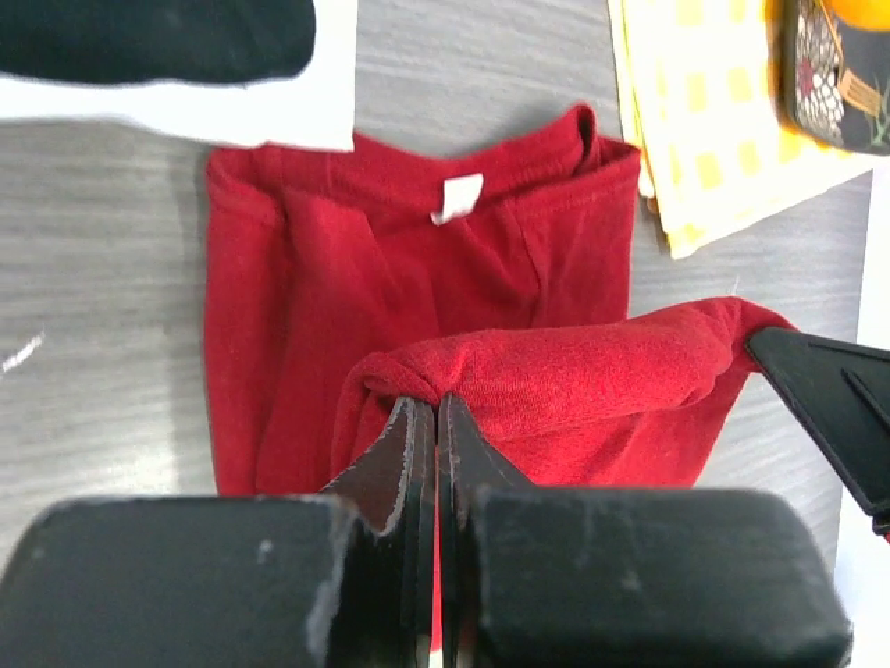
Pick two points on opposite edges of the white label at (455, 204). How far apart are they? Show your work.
True size ≈ 2.3 cm
Edges: (449, 222), (467, 175)
Size in pixels = √((467 − 449)² + (222 − 175)²) = 50 px
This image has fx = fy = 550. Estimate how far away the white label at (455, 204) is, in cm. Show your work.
Depth = focal length × true size / size in pixels = 550 × 2.3 / 50 = 25.3 cm
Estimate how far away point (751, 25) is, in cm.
36.9
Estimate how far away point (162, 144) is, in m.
0.196
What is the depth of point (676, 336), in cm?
18.7
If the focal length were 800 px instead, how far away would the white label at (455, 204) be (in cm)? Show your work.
Depth = focal length × true size / size in pixels = 800 × 2.3 / 50 = 36.8 cm
